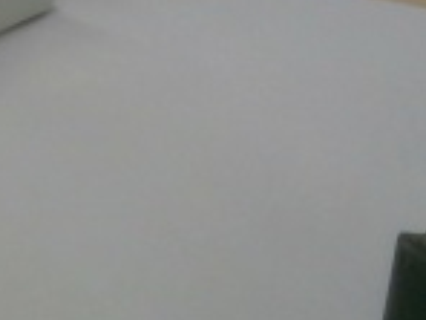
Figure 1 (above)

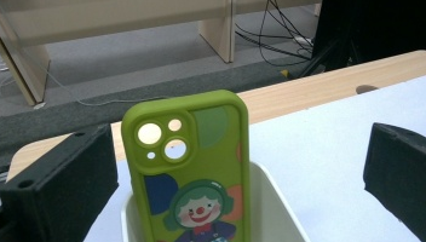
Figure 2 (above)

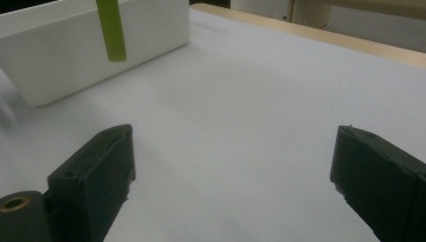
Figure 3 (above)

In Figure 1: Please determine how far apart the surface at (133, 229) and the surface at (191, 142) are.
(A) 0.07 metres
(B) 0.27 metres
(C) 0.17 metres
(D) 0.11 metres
A
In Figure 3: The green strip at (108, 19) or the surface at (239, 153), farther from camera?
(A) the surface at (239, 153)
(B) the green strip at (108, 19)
A
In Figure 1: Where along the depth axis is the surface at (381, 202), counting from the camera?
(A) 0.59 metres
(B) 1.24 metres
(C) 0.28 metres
C
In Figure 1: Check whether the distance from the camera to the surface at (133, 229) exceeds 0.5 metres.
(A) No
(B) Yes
A
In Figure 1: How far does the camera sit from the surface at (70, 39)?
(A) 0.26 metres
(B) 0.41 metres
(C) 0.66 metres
B
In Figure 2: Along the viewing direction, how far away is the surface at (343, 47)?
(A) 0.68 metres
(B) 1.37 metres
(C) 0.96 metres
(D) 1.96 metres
B
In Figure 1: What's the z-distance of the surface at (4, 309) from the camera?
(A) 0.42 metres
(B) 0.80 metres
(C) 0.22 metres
C
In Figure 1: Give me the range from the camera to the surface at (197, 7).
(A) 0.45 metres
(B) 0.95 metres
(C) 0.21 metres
A
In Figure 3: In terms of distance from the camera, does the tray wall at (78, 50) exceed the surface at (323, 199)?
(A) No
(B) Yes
B
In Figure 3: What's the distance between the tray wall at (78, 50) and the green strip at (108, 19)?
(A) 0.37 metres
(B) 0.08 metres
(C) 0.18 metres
C
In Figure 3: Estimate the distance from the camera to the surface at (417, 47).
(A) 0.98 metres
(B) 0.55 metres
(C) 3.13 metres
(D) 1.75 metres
D
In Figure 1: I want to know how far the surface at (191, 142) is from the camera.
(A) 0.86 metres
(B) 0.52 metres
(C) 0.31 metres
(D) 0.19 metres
C
